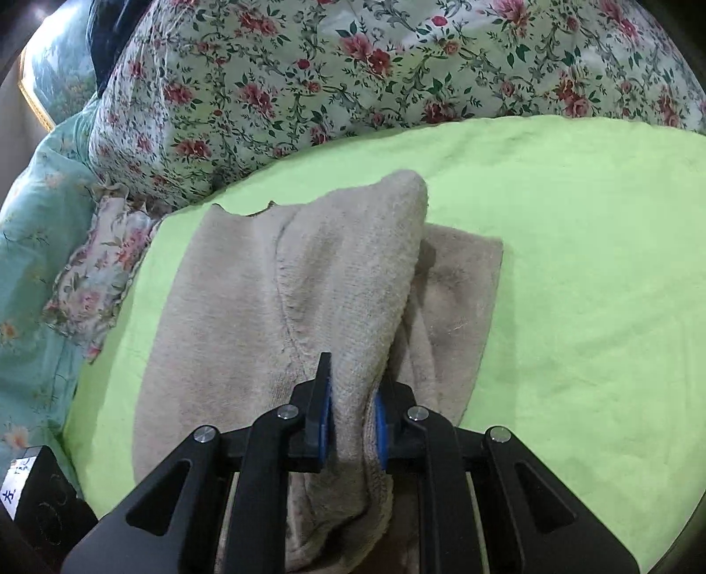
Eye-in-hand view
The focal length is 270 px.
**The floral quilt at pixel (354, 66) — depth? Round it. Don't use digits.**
Nineteen centimetres.

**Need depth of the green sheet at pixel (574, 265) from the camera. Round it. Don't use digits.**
Eleven centimetres.

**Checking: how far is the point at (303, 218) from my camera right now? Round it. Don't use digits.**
Seventeen centimetres.

